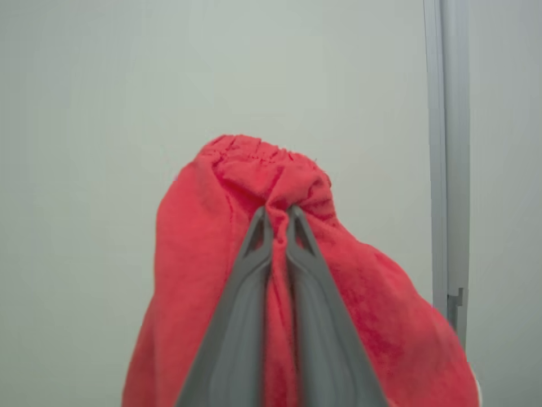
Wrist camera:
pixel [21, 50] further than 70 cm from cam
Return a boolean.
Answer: False
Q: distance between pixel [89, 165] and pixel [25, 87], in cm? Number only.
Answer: 15.3
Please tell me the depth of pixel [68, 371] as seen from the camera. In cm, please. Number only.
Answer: 47.7
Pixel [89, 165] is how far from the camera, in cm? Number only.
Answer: 43.2
